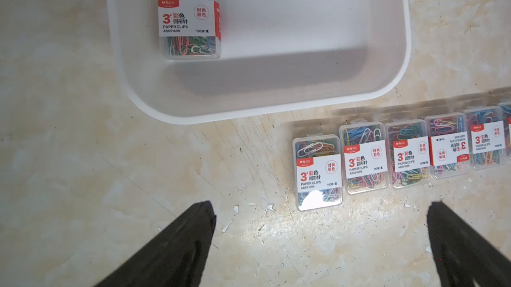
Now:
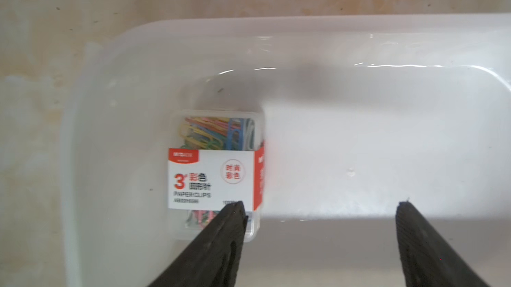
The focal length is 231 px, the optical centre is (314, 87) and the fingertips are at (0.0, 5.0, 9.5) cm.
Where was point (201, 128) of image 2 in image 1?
out of view
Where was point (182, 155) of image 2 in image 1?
[167, 3]
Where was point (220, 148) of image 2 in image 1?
out of view
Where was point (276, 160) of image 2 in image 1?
[228, 20]
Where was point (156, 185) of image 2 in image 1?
[149, 23]
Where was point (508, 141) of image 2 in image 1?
[358, 3]
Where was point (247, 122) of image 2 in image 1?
out of view
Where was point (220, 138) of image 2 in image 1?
out of view
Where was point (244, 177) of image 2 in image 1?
[208, 15]
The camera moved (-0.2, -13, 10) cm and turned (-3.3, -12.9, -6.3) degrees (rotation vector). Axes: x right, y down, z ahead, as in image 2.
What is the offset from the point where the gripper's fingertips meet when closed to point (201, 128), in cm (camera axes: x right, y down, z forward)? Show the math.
Same point in image 1: out of view, so can't triangulate
Depth by eye ≈ 12.8 cm
Right of the camera ≈ -6.3 cm
Down from the camera ≈ 2.1 cm
From the fingertips = (right, down, depth) − fingertips = (-6.3, 2.1, 12.8) − (0.0, 5.0, 9.5) = (-6.3, -2.9, 3.3) cm
Between the fingers? no
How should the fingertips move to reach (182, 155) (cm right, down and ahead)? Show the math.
Same point in image 1: (167, 3)
Lens distortion: small, but non-square pixels can throw off triangulation
Depth by eye ≈ 12.6 cm
Right of the camera ≈ -7.2 cm
Down from the camera ≈ 3.5 cm
From the fingertips = (right, down, depth) − fingertips = (-7.2, 3.5, 12.6) − (0.0, 5.0, 9.5) = (-7.2, -1.5, 3.1) cm
Between the fingers? no
